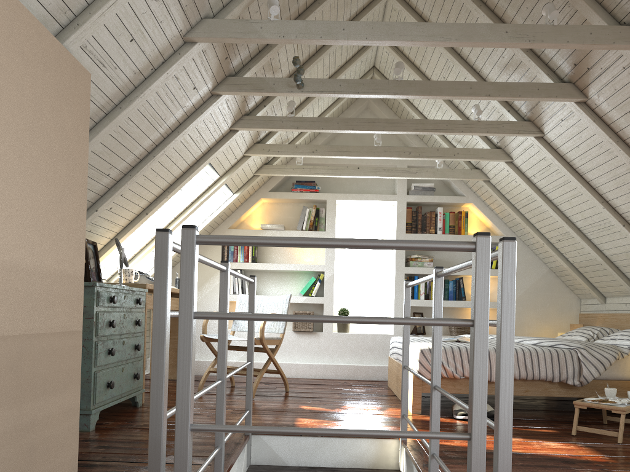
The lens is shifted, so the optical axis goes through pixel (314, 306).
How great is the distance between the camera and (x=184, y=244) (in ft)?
3.92

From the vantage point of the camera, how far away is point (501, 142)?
4.15 metres

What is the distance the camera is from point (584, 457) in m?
2.53

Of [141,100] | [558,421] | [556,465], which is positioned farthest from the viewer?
[558,421]

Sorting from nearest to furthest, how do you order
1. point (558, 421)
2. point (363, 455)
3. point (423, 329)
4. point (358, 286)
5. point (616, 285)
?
point (363, 455) < point (558, 421) < point (616, 285) < point (423, 329) < point (358, 286)

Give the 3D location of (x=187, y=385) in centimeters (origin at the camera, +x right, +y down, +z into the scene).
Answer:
(-28, 17, 119)

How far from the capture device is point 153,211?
375 cm

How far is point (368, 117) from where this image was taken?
558 centimetres

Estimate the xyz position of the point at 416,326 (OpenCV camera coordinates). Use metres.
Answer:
(0.99, 0.20, 5.27)

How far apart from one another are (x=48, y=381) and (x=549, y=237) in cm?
428

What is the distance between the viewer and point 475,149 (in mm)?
4222

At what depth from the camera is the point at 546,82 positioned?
3115mm

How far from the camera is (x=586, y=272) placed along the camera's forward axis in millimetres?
4740

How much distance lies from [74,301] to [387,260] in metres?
3.98

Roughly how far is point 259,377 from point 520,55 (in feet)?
8.81

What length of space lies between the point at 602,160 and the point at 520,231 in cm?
185

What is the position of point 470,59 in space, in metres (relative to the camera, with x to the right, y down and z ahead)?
(1.04, -1.65, 3.62)

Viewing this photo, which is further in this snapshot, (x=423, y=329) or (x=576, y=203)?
(x=423, y=329)

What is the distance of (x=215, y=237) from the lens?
1198mm

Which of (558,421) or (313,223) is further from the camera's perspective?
(313,223)

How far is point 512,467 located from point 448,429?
77cm

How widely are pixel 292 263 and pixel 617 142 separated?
10.6 feet

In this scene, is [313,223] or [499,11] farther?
[313,223]
